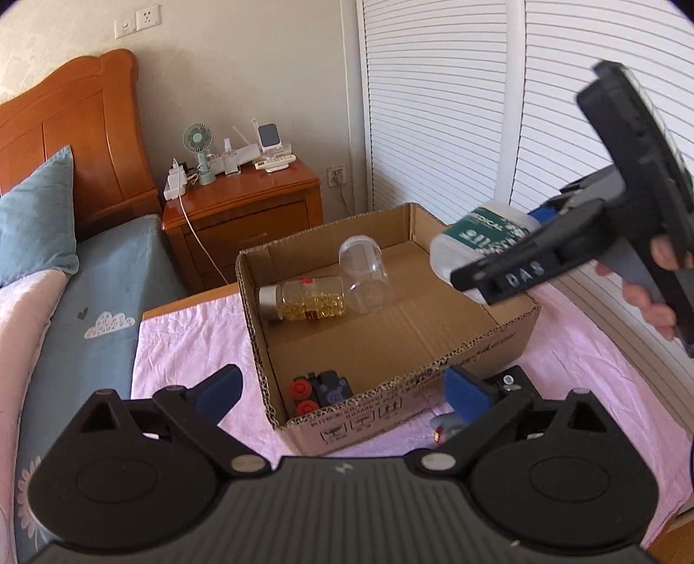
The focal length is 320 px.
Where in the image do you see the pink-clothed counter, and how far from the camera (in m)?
[187,342], 0.367 m

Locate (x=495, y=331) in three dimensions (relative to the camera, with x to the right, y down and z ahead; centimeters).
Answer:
(12.4, 3.3, 24.0)

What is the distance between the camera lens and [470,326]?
33.1 cm

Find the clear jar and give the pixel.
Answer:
[364,273]

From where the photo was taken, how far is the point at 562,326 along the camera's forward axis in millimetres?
333

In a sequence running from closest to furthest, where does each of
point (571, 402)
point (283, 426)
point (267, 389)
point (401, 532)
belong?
point (401, 532) → point (571, 402) → point (283, 426) → point (267, 389)

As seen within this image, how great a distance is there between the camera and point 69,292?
1.995 ft

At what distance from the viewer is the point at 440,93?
2.422ft

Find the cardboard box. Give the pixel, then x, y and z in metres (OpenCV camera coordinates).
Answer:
[490, 347], at (0.124, 0.047, 0.250)

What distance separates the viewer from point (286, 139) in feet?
3.820

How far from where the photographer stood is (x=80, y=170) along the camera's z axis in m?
0.725

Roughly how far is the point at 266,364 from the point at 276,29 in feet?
3.931

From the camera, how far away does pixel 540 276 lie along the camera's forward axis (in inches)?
5.62

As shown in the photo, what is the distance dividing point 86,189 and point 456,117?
1.136 meters

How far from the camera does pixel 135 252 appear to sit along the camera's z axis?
0.714 m

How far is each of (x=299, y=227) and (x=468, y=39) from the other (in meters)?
0.728

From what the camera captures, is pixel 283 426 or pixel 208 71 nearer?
pixel 283 426

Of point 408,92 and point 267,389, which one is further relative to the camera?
point 408,92

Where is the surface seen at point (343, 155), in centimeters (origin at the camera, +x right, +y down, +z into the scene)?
(0.0, -58.0, 130.1)

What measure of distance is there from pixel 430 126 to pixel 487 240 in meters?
0.788

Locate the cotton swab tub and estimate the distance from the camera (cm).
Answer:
(482, 234), 22.4 cm
